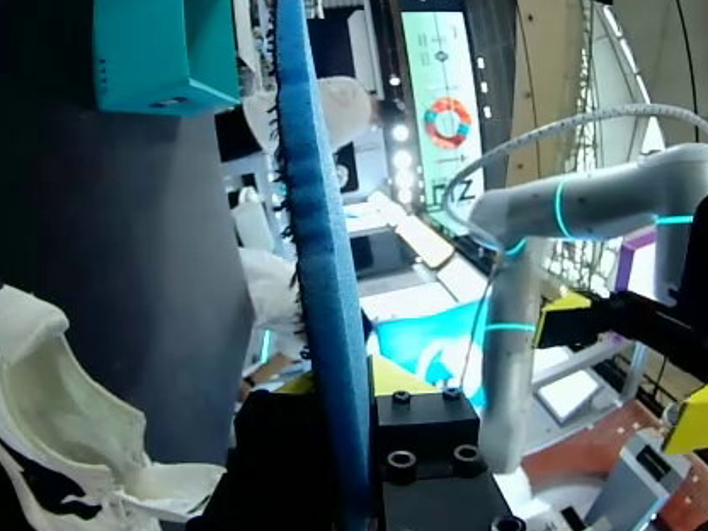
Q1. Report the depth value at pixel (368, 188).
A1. 6.96 m

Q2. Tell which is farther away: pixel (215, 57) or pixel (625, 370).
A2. pixel (625, 370)

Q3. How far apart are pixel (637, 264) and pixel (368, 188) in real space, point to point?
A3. 5.62 m

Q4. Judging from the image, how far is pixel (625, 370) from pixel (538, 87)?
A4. 4.38 m

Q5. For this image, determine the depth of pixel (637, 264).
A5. 1.79 m

